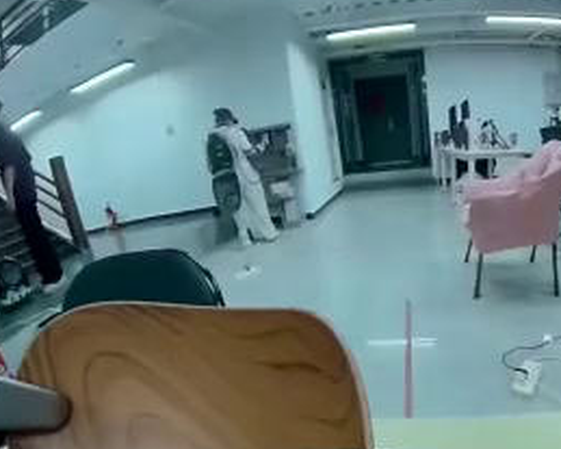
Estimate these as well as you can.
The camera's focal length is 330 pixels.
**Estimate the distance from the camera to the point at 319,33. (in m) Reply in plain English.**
The camera is 4.96 meters from the point at 319,33.

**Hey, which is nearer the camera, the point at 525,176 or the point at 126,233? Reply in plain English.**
The point at 525,176 is nearer the lens.

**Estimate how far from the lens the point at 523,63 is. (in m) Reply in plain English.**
Roughly 4.29 meters from the viewpoint.

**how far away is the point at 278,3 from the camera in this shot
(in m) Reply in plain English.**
It's roughly 4.05 meters from the lens.

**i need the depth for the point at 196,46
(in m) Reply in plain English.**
Somewhere near 4.44 meters.

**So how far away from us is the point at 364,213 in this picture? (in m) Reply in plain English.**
4.11 meters or so.

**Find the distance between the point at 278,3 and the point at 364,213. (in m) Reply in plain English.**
Estimated: 2.94 meters.

